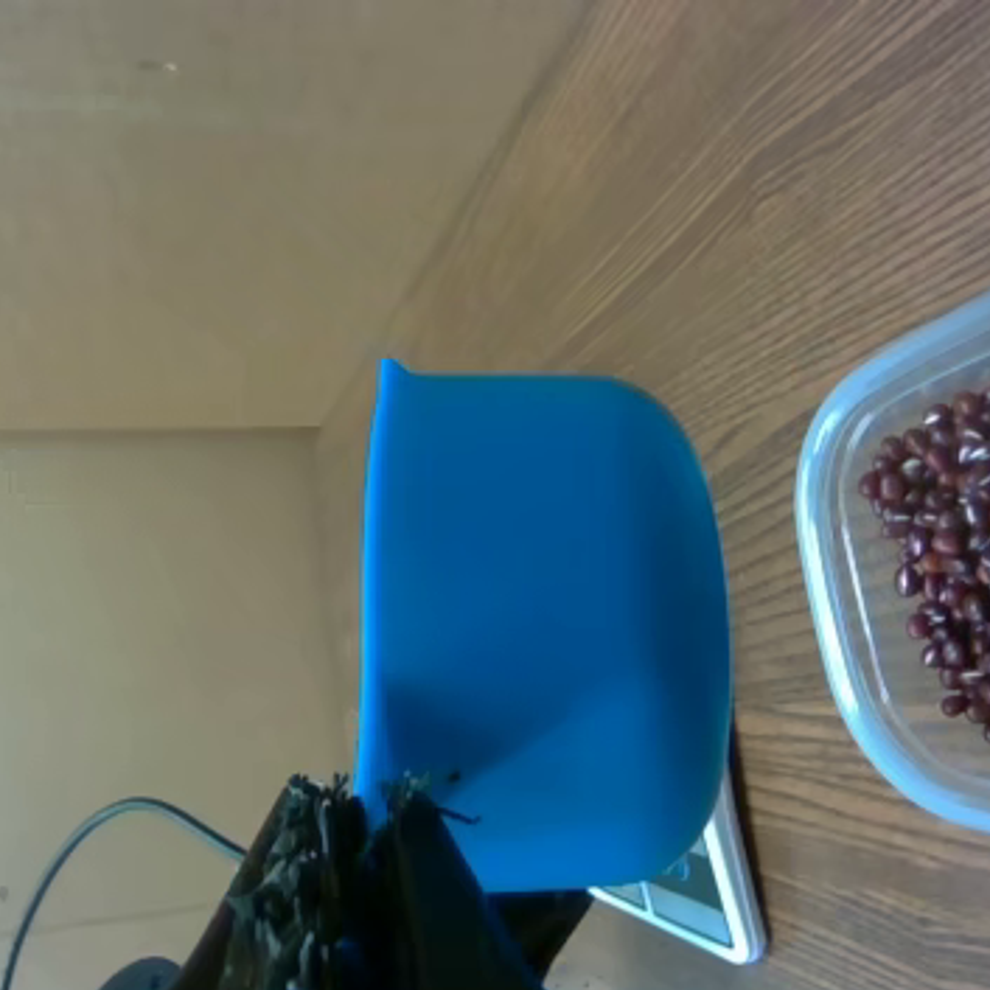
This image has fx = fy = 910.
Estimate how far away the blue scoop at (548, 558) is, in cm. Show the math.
Actual size ≈ 6.3 cm
Edge pixels: (540, 889), (553, 375)
Size in the image = √((553 − 540)² + (889 − 375)²) = 514 px
Distance from the camera = focal length × actual size / size in the image = 910 × 6.3 / 514 = 11.2 cm
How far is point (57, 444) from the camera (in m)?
1.13
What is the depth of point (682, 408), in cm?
42.9
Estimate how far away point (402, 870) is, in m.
0.07
